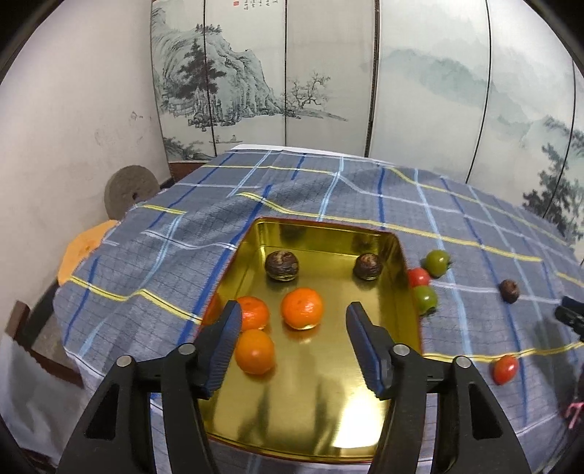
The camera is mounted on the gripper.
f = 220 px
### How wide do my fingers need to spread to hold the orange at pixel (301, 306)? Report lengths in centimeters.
3.9 centimeters.

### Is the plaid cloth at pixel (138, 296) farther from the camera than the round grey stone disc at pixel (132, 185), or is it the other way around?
The round grey stone disc.

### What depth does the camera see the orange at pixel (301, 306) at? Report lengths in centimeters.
19.6 centimeters.

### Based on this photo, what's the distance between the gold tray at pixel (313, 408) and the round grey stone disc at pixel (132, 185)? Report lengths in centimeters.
162.0 centimeters.

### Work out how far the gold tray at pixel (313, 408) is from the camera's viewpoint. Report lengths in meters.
0.152 meters.

